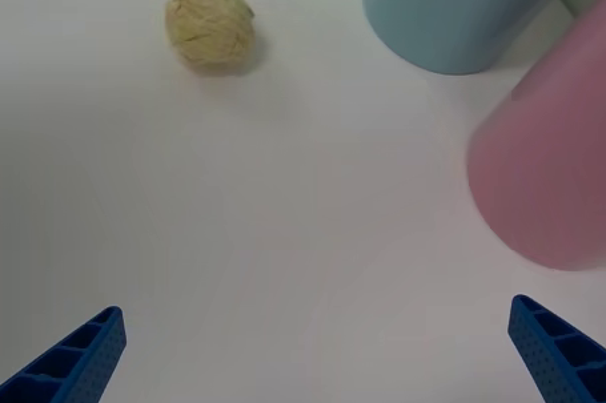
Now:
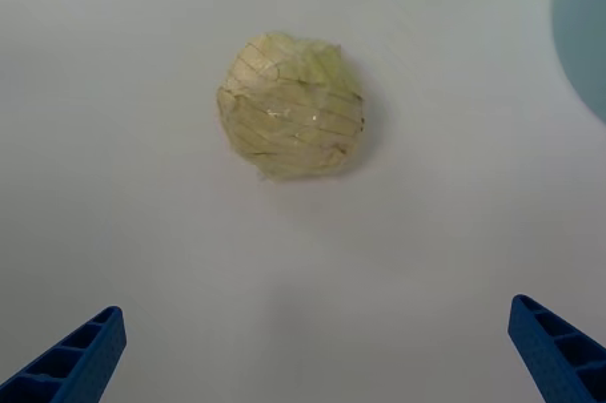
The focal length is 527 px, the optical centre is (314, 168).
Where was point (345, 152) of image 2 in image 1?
[243, 45]
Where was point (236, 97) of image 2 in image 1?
[179, 0]
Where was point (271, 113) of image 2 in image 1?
[201, 5]
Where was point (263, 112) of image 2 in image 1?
[196, 6]
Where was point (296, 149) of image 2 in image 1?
[215, 31]
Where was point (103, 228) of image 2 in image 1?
[78, 102]
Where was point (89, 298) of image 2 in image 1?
[67, 144]
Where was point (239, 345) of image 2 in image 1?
[175, 170]
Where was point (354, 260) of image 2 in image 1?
[251, 120]
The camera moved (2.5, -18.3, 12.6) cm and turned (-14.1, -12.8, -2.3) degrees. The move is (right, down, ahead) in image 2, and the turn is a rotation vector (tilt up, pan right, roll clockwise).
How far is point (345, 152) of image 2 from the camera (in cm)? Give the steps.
Match in image 1: (243, 45)
Lens distortion: small
Corrected for the turn = (243, 45) rotated by (14.1, 12.8, 2.3) degrees = (369, -103)
Shift in y = -103 - 152 = -255 px
Pixels from centre = -103 - 168 = -271 px
Depth = (focal length * move down - pixels from centre * move ahead) / shift = (527 * (-18.3) - (-271) * 12.6) / (-255) = (-9644.1 - (-3414.6)) / (-255) = -6229.5 / (-255) = 24.4 cm
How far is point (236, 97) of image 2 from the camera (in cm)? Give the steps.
Match in image 1: (179, 0)
Lens distortion: small
Corrected for the turn = (179, 0) rotated by (14.1, 12.8, 2.3) degrees = (302, -154)
Shift in y = -154 - 97 = -251 px
Pixels from centre = -154 - 168 = -322 px
Depth = (focal length * move down - pixels from centre * move ahead) / shift = (527 * (-18.3) - (-322) * 12.6) / (-251) = (-9644.1 - (-4057.2)) / (-251) = -5586.9 / (-251) = 22.3 cm
